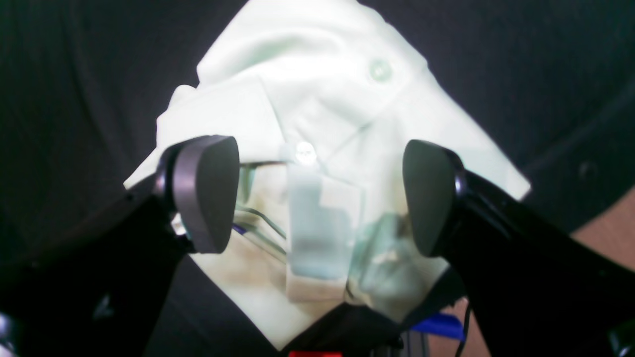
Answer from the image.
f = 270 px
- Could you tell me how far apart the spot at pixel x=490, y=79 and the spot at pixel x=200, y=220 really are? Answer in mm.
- The distance of the spot at pixel x=490, y=79 from the spot at pixel x=200, y=220 is about 206 mm.
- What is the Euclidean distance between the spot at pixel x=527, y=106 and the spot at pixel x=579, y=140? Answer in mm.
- A string stretched from the spot at pixel x=527, y=106 to the spot at pixel x=579, y=140 would measure 39 mm.
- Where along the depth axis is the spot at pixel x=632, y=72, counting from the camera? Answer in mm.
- The spot at pixel x=632, y=72 is at a depth of 163 mm.
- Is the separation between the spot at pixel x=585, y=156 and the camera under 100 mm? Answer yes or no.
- No
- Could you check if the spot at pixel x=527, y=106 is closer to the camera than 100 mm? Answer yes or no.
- No
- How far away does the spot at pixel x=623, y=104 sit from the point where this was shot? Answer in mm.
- The spot at pixel x=623, y=104 sits 167 mm from the camera.
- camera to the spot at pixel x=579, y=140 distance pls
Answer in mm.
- Along the camera's viewing axis, the spot at pixel x=579, y=140 is 178 mm out.
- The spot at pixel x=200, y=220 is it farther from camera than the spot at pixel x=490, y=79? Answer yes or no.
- No
